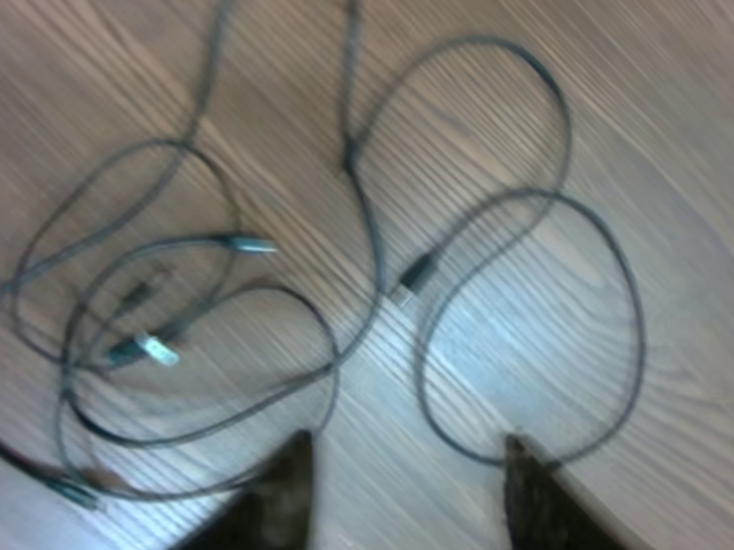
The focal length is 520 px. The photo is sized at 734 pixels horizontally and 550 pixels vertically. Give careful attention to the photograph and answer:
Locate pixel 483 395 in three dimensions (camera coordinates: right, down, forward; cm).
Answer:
(8.4, 8.6, 36.6)

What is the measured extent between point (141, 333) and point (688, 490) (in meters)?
0.414

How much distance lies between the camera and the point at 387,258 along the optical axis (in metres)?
0.361

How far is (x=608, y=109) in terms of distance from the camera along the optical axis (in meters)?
0.365

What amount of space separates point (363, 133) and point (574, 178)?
155mm

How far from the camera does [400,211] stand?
36.1 cm

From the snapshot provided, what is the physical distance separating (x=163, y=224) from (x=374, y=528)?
253 mm

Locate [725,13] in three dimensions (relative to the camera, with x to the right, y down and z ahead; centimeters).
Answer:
(27.2, -19.9, 36.6)

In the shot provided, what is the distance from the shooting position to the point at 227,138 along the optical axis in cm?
35.6

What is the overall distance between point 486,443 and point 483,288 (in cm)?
11.2

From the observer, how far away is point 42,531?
0.359 m

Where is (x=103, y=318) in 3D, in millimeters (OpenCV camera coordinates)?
(-171, 29, 356)

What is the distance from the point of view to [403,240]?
0.362 m

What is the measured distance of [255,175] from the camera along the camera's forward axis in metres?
0.357

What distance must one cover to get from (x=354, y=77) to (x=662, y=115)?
0.230 metres

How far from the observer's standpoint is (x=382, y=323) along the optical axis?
0.362m

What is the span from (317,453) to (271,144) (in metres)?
0.213

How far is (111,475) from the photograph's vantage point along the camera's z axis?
359mm
